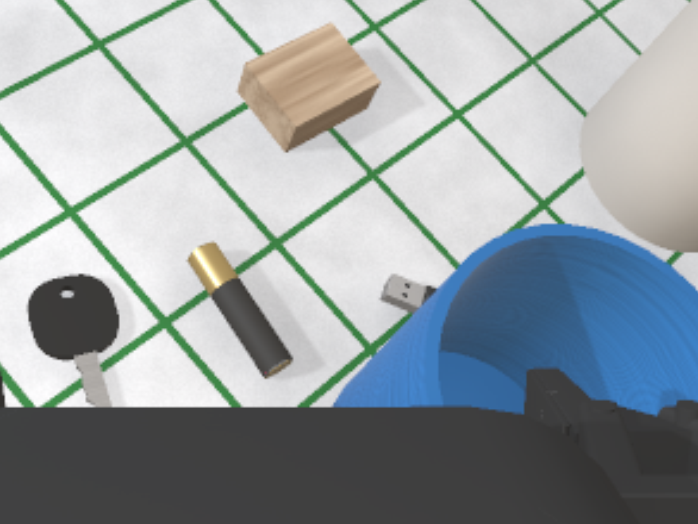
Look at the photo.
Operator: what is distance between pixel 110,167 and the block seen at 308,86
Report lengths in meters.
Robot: 0.070 m.
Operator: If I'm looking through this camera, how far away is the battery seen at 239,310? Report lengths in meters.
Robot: 0.253 m.
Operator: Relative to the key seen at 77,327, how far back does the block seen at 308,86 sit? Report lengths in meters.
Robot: 0.046 m.
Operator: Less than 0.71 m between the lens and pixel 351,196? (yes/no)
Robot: Yes.
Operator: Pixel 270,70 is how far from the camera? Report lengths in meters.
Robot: 0.287 m.
